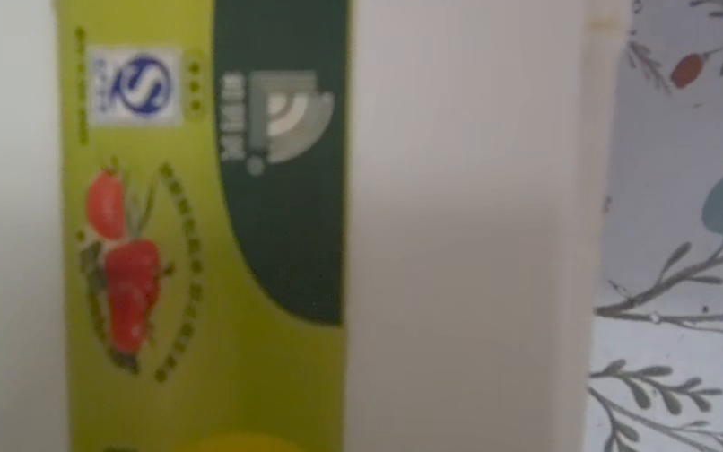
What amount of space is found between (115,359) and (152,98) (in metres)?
0.029

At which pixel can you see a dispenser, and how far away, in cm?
(455,157), 6.8 cm

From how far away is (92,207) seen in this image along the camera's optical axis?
0.063m

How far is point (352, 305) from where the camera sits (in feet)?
0.233

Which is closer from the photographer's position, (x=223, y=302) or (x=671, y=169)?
(x=223, y=302)

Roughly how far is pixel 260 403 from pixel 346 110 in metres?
0.034

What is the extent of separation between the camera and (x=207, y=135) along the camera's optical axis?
0.208 ft

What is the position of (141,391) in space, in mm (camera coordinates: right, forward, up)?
(-27, 69, -19)

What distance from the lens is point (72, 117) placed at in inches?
2.36

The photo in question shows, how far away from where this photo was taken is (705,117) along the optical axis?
164mm

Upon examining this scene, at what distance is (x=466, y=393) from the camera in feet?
0.245

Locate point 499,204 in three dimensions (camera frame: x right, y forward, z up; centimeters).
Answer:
(1.4, 7.0, 0.2)

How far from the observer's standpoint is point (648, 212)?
16.6cm

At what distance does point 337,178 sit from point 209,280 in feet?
0.060

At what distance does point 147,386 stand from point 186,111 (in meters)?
0.031

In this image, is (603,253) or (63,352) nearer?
(63,352)

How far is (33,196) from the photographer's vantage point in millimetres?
62
